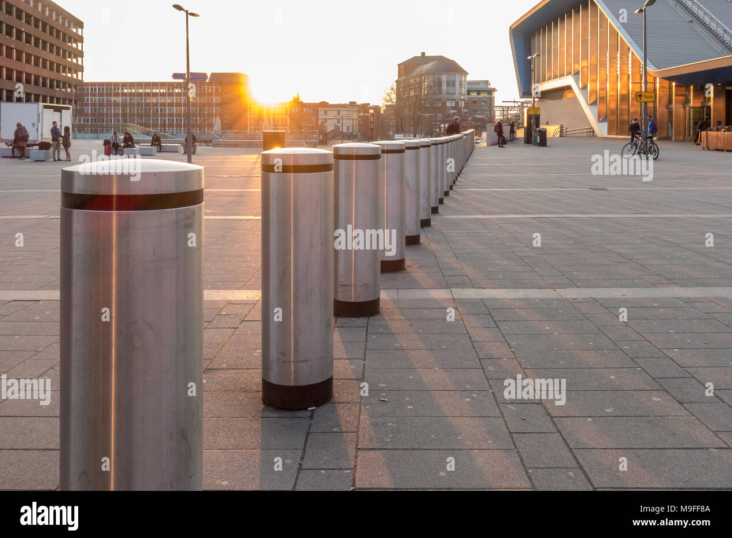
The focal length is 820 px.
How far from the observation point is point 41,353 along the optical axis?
4780 mm

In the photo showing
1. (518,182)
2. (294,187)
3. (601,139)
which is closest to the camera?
(294,187)

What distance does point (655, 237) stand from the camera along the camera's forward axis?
31.9 ft

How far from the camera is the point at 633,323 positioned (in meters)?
5.51

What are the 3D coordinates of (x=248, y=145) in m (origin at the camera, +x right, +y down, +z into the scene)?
(-9.65, -10.20, 67.09)

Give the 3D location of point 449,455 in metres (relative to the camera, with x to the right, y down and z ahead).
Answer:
(0.33, 0.74, 3.25)

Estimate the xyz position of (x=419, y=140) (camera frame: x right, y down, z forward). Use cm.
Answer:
(61, -148, 936)

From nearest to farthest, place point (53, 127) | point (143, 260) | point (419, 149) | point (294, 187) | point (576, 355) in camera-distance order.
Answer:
1. point (143, 260)
2. point (294, 187)
3. point (576, 355)
4. point (419, 149)
5. point (53, 127)

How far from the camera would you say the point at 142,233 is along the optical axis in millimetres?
2165

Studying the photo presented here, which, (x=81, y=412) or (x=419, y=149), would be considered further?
(x=419, y=149)

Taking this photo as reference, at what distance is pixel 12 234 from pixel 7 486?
793 centimetres

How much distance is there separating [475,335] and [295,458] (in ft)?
7.41

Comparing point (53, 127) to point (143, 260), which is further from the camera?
point (53, 127)

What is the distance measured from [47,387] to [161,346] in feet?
7.25

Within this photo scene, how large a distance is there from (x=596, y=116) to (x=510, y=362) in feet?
219

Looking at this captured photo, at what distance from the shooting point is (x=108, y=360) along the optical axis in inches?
87.3

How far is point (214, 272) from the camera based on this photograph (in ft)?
24.6

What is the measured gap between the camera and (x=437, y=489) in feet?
9.61

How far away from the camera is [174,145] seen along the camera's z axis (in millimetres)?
51065

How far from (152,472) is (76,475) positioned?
216 millimetres

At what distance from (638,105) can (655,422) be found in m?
59.4

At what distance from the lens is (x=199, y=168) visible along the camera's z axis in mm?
2380
